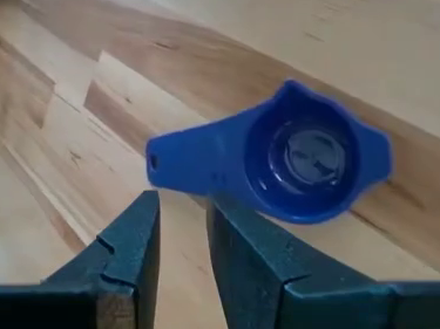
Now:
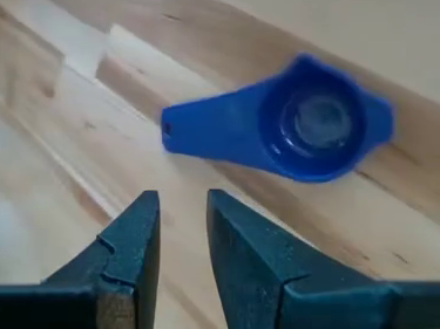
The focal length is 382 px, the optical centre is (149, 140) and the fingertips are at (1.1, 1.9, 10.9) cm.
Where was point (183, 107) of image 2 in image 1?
[169, 136]
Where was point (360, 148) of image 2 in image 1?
[354, 186]
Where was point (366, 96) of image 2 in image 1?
[360, 127]
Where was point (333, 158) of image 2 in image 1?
[325, 197]
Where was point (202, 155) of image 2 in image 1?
[187, 189]
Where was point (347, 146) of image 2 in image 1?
[341, 184]
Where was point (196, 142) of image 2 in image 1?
[181, 175]
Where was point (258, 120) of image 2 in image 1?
[244, 151]
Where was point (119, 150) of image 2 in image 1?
[104, 183]
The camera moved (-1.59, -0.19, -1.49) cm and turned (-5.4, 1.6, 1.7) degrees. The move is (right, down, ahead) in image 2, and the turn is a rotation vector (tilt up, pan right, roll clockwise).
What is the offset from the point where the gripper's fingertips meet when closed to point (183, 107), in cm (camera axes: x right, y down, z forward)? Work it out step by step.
Same point in image 1: (169, 136)
Lens distortion: small
Corrected for the turn = (169, 136) rotated by (5.4, -1.6, -1.7) degrees = (158, 99)
Parallax in x = 158 − 183 = -25 px
Pixels from centre = 158 − 149 = 9 px
Depth = (focal length × move right − pixels from centre × move ahead) / parallax = (382 × (-1.59) − 9 × (-1.49)) / (-25) = (-607.38 − (-13.41)) / (-25) = -593.97 / (-25) = 23.8 cm
Right of the camera = (x − centre x) × depth / focal length = (183 − 149) × 23.8 / 382 = 2.1 cm
Down from the camera = (y − centre y) × depth / focal length = (107 − 140) × 23.8 / 382 = -2.1 cm
From the fingertips = (right, down, depth) − fingertips = (2.1, -2.1, 23.8) − (1.1, 1.9, 10.9) = (1.0, -4.0, 12.9) cm
Between the fingers? no
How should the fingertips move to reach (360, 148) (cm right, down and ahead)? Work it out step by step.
Same point in image 1: (354, 186)
Lens distortion: small
Corrected for the turn = (354, 186) rotated by (5.4, -1.6, -1.7) degrees = (340, 144)
Parallax in x = 340 − 360 = -20 px
Pixels from centre = 340 − 149 = 191 px
Depth = (focal length × move right − pixels from centre × move ahead) / parallax = (382 × (-1.59) − 191 × (-1.49)) / (-20) = (-607.38 − (-284.59)) / (-20) = -322.79 / (-20) = 16.1 cm
Right of the camera = (x − centre x) × depth / focal length = (360 − 149) × 16.1 / 382 = 8.9 cm
Down from the camera = (y − centre y) × depth / focal length = (148 − 140) × 16.1 / 382 = 0.3 cm
From the fingertips = (right, down, depth) − fingertips = (8.9, 0.3, 16.1) − (1.1, 1.9, 10.9) = (7.8, -1.6, 5.2) cm
Between the fingers? no
